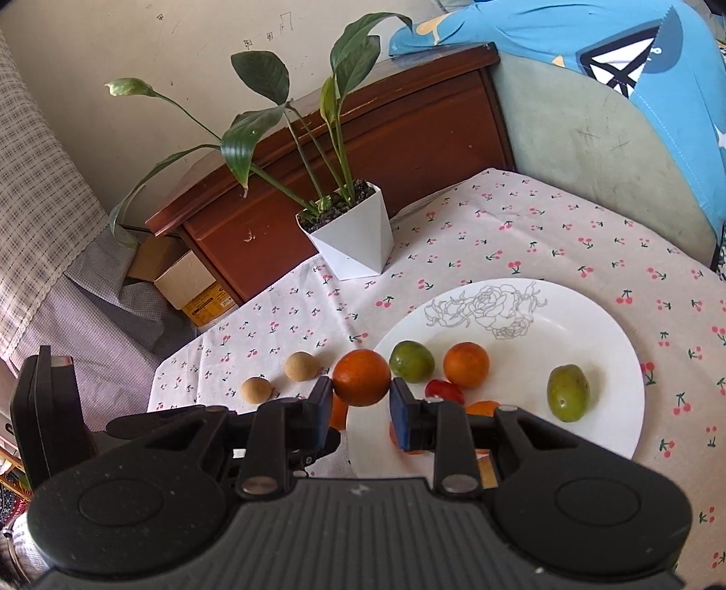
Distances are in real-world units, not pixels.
### For the log: distance between the point at x=638, y=353 and the point at x=634, y=280?
7 cm

### Give me the range from the camera to the white plate @ x=615, y=341.
18 cm

### Can you measure the point at x=526, y=36 to the white plate @ x=615, y=341?
33 cm

### I want to know how far the point at x=427, y=218 is from the point at x=309, y=34.
54 cm

